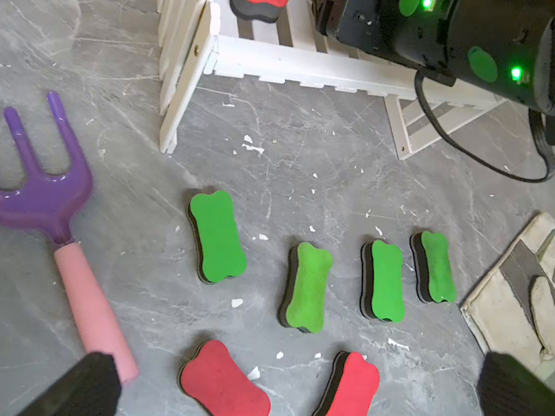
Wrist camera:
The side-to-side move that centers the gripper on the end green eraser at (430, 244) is 15 cm right.
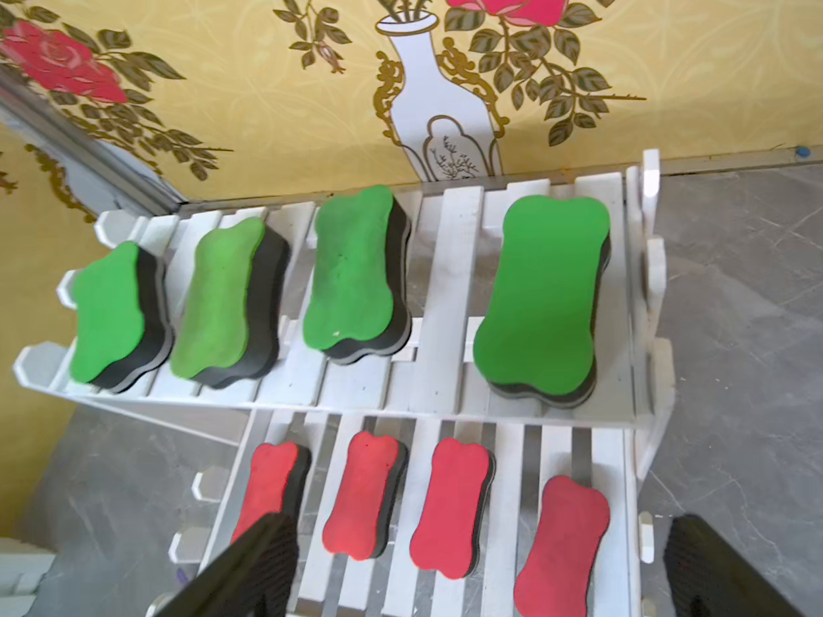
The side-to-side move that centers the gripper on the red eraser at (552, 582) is 4 cm right.
